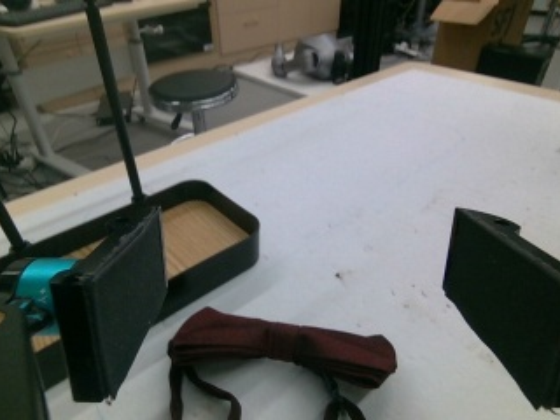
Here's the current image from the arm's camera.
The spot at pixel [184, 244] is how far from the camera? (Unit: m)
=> 0.294
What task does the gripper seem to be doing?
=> Probably reaching to pick up the dark red bow tie
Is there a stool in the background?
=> Yes, there is.
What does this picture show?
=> A gripper's two black fingers are over a white tabletop with a dark red bow tie and a black-rimmed tray with a wood-look base, with a cluttered room behind.
